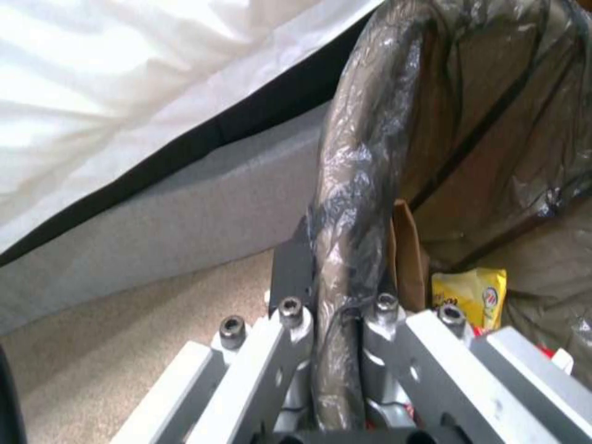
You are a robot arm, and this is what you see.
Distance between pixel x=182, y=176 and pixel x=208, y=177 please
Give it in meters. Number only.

0.051

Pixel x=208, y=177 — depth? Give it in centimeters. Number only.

55.4

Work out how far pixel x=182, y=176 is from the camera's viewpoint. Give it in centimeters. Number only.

56.3

